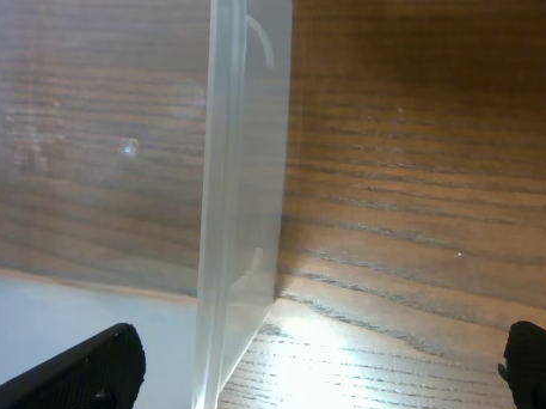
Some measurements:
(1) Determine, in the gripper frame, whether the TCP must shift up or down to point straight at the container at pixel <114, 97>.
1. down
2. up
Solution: 2
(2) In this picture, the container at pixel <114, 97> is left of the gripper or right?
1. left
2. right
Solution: 1
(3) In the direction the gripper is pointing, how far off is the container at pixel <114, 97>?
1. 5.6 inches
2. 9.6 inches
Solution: 1
